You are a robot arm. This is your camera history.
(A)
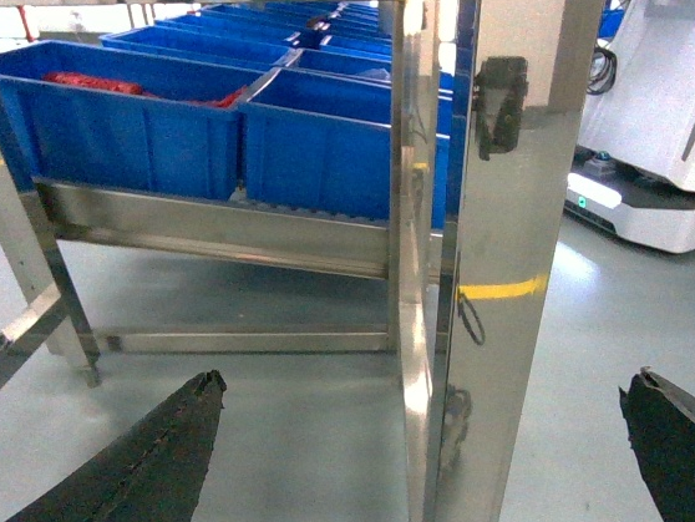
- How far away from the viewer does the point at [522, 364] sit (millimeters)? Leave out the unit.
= 216
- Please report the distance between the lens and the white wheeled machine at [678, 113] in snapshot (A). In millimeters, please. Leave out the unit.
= 1154
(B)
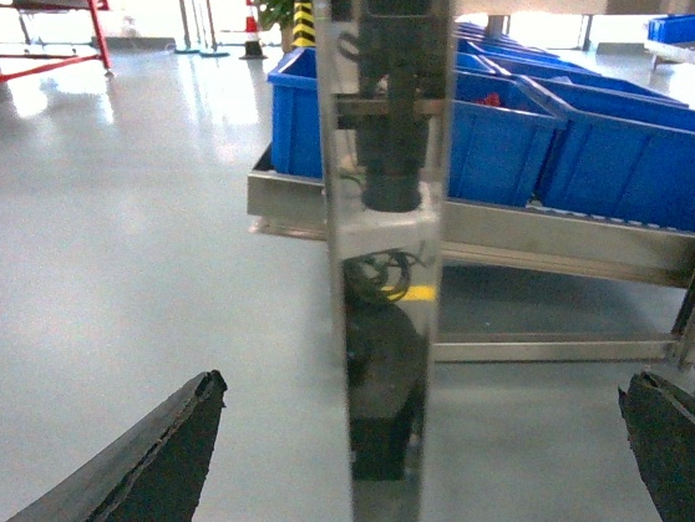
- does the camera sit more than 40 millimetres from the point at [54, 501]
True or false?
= True.
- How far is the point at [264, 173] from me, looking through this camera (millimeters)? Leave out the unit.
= 817
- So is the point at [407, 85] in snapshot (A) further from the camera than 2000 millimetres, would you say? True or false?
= False.
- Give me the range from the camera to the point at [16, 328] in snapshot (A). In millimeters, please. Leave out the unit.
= 749
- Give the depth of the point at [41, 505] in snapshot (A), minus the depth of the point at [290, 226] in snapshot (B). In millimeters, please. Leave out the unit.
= -785
